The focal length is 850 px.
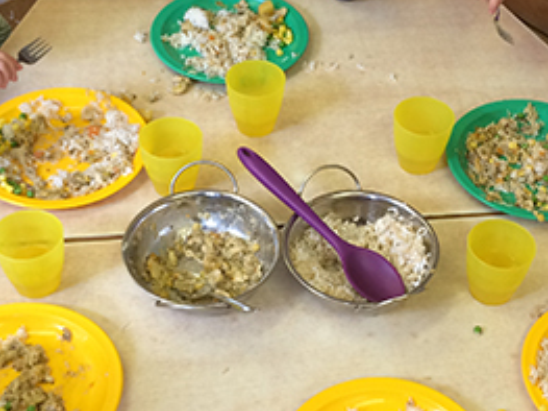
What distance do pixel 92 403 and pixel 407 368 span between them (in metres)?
0.45

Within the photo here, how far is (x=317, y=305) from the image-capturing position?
1.32m

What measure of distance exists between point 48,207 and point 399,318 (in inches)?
23.9

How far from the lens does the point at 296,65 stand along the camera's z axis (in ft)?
5.72

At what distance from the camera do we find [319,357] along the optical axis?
1246 millimetres

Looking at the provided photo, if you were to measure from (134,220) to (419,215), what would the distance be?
469 mm

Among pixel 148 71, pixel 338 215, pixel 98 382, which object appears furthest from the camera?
pixel 148 71

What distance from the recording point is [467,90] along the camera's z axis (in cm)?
169

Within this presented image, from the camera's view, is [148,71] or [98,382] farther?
[148,71]

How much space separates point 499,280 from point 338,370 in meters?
0.28

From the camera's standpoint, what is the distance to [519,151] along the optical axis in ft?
5.12

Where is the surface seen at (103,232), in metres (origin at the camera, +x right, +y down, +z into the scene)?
(-0.28, 0.04, 1.41)

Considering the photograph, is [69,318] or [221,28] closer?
[69,318]

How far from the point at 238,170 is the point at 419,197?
1.07 ft

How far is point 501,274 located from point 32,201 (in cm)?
77

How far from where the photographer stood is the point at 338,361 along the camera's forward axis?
124 centimetres

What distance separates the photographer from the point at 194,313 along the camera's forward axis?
1305 mm

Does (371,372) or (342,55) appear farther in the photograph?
(342,55)

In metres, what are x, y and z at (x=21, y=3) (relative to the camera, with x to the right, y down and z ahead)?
(-0.82, -0.66, 2.84)

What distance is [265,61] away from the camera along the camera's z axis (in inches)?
65.6

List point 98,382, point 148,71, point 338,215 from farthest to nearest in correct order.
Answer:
point 148,71 > point 338,215 > point 98,382

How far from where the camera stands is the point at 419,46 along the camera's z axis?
1794mm

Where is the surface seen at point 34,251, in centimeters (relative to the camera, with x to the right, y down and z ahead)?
(-36, 7, 131)
